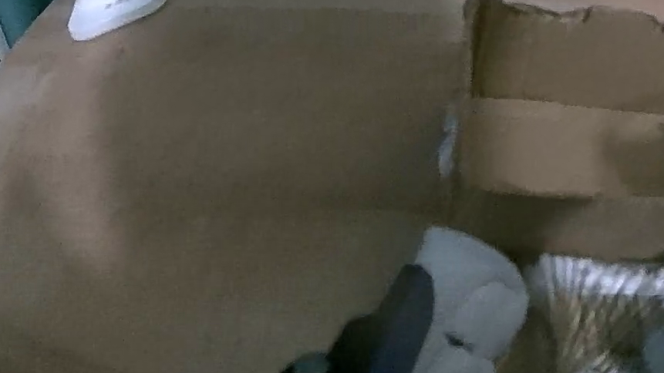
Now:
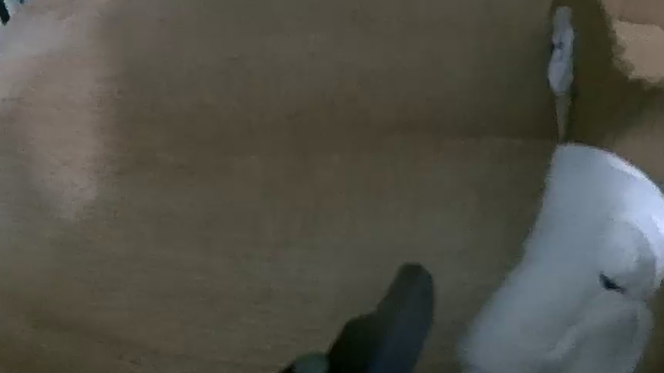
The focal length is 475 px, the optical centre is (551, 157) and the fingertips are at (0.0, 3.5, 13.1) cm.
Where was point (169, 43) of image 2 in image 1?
[137, 108]
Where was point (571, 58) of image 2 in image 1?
[453, 147]
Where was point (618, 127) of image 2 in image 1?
[481, 214]
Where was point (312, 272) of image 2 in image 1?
[245, 320]
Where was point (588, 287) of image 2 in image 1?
[439, 344]
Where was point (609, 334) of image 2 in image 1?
out of view
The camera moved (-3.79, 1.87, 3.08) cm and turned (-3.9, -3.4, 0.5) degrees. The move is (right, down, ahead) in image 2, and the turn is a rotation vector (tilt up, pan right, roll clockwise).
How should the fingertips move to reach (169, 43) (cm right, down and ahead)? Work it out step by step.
Same point in image 1: (137, 108)
Lens distortion: too large to triangulate
Estimated depth ≈ 18.7 cm
Right of the camera ≈ -20.5 cm
Down from the camera ≈ -6.1 cm
From the fingertips = (right, down, depth) − fingertips = (-20.5, -6.1, 18.7) − (0.0, 3.5, 13.1) = (-20.5, -9.6, 5.6) cm
Between the fingers? no
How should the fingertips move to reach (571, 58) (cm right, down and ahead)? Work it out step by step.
Same point in image 1: (453, 147)
Lens distortion: small
Without the rotation = (453, 147) rotated by (3.9, 3.4, -0.5) degrees = (482, 116)
Shift in x = 482 − 571 = -89 px
Pixels from centre = 482 − 551 = -69 px
Depth = (focal length × move right − pixels from centre × move ahead) / shift = (475 × (-3.79) − (-69) × 3.08) / (-89) = (-1800.25 − (-212.52)) / (-89) = -1587.73 / (-89) = 17.8 cm
Right of the camera = (x − centre x) × depth / focal length = (571 − 551) × 17.8 / 475 = 0.7 cm
Down from the camera = (y − centre y) × depth / focal length = (58 − 157) × 17.8 / 475 = -3.7 cm
From the fingertips = (right, down, depth) − fingertips = (0.7, -3.7, 17.8) − (0.0, 3.5, 13.1) = (0.7, -7.2, 4.7) cm
Between the fingers? no
